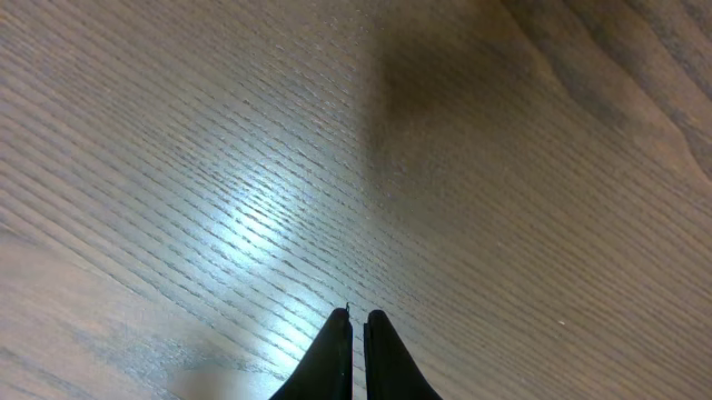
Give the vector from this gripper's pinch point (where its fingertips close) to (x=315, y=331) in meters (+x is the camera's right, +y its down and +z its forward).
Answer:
(-0.021, 0.031, 0.082)

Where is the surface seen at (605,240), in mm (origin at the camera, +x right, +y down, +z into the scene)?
(112, 18, 163)

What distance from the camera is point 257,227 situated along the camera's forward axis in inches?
6.38

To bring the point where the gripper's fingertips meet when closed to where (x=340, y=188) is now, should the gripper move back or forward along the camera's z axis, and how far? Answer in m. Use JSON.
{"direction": "forward", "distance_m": 0.062}

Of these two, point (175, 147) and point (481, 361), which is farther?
point (481, 361)

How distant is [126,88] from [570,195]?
0.632 ft

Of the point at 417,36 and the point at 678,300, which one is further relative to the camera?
the point at 678,300

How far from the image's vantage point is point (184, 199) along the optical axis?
0.521ft

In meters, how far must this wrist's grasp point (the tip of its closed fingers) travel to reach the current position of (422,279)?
0.080

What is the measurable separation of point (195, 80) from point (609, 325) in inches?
8.68

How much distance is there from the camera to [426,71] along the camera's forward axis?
0.143 metres

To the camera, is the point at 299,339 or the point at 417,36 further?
the point at 299,339

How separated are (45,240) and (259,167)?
0.108 m

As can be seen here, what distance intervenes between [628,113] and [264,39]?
0.494ft

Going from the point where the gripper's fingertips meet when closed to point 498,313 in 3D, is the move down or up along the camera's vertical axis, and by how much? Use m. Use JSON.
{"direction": "down", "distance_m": 0.021}

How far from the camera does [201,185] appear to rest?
0.157 metres

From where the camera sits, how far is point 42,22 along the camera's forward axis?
0.457 feet

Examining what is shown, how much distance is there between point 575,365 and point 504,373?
0.036 m

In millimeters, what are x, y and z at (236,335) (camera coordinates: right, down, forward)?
(-61, 67, 178)

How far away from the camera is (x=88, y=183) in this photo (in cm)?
15.7

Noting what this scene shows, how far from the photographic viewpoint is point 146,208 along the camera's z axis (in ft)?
0.525

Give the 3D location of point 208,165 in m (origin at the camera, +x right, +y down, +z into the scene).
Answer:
(-0.065, -0.015, 0.154)

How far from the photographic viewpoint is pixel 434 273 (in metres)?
0.168

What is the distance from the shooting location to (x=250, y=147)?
152 mm

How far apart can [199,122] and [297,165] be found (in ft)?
0.144
